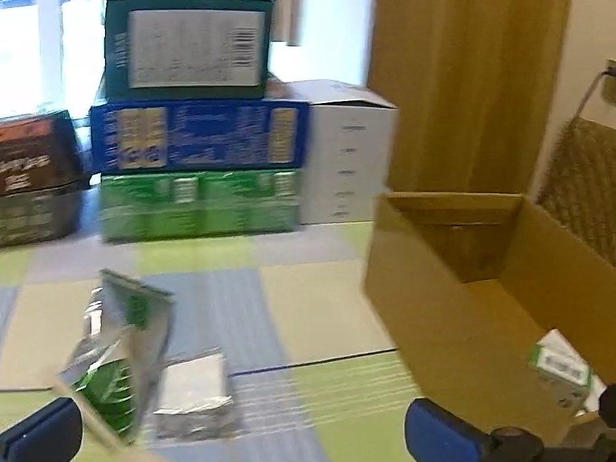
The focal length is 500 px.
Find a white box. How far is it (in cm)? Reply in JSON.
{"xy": [348, 157], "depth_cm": 65.2}
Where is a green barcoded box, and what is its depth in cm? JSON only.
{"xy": [561, 367], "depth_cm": 30.4}
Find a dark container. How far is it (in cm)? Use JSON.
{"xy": [16, 171], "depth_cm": 54.5}
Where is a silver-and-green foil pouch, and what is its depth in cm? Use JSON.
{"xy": [122, 350], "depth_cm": 41.3}
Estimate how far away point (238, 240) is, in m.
0.66
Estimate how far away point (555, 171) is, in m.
0.86
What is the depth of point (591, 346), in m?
0.44
